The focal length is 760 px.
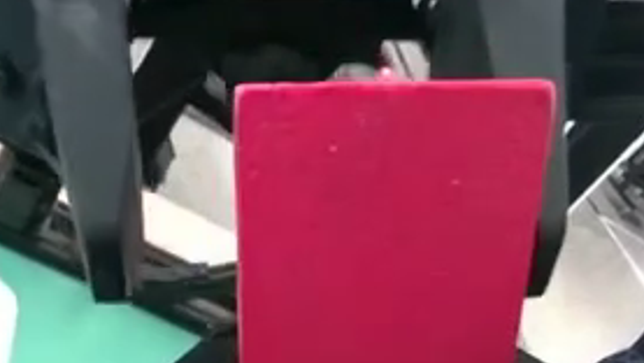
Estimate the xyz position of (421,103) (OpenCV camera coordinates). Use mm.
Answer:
(9, -7, 67)

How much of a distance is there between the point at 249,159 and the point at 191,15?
0.274 feet

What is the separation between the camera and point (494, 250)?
8.0 cm

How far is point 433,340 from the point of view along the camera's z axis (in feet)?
0.27

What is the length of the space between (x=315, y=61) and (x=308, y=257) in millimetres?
86

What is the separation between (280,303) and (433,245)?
18 millimetres

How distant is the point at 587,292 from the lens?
154.97 inches

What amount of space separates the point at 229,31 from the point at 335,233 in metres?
0.08

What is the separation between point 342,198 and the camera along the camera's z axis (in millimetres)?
75

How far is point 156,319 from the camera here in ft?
2.10

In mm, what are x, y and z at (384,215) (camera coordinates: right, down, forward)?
(6, 3, 76)

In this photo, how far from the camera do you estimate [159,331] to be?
63.0 centimetres

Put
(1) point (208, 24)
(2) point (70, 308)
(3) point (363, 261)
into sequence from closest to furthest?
(3) point (363, 261) < (1) point (208, 24) < (2) point (70, 308)

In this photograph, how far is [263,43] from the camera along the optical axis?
15.4 centimetres

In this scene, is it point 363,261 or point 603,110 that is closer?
point 363,261

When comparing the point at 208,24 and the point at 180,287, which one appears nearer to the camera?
the point at 208,24

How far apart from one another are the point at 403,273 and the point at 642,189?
21.013 ft

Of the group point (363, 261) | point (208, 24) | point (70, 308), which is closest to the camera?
point (363, 261)

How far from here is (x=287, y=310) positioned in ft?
0.27

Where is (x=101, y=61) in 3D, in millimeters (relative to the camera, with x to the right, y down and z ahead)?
(-27, -14, 90)

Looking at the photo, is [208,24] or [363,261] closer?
[363,261]

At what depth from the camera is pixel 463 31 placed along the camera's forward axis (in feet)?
0.38
